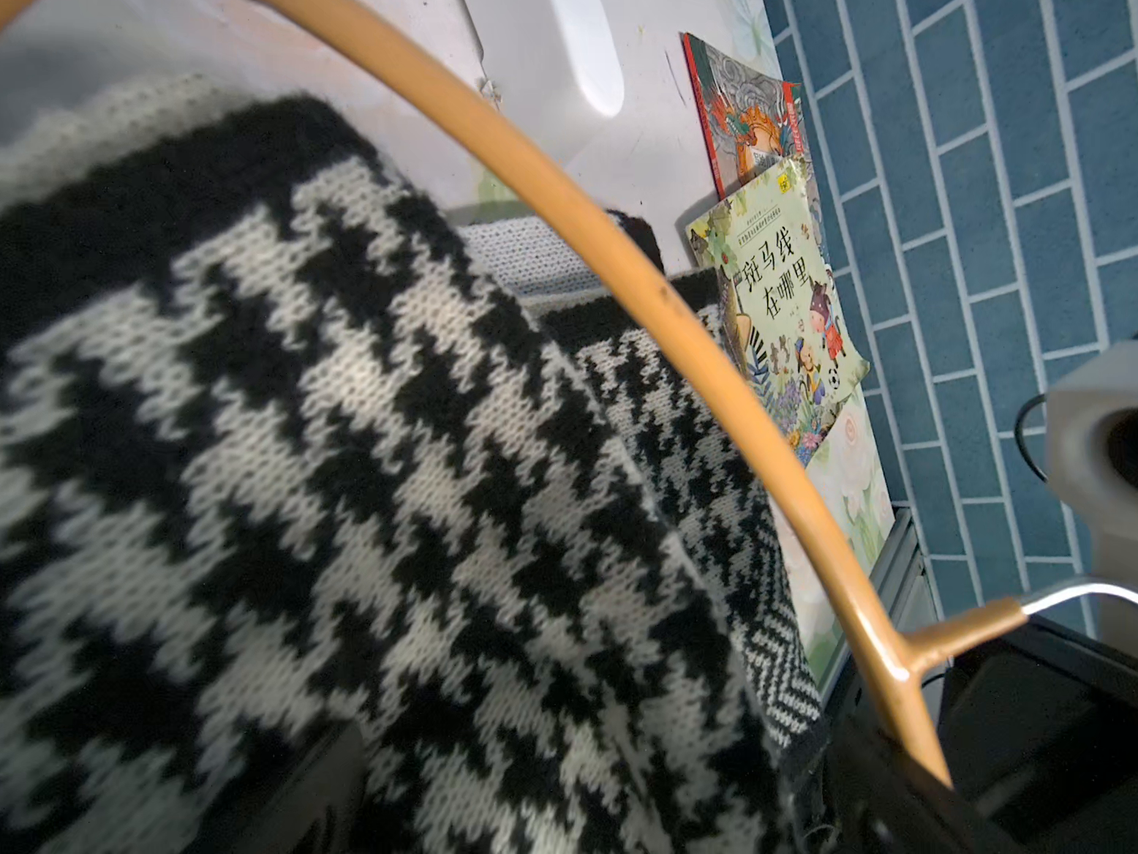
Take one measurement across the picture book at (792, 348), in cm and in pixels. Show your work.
Actual size ≈ 18.7 cm
Edges: (741, 187), (821, 438)
Apparent size = sqrt((821 - 741)^2 + (438 - 187)^2) = 263 px
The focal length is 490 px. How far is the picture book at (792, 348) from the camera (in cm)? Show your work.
Distance from the camera = focal length * actual size / apparent size = 490 * 18.7 / 263 = 34.8 cm
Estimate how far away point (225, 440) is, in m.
0.083
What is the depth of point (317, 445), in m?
0.091
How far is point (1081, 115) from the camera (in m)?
0.375
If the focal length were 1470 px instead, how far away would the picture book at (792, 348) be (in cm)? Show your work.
Distance from the camera = focal length * actual size / apparent size = 1470 * 18.7 / 263 = 104.5 cm
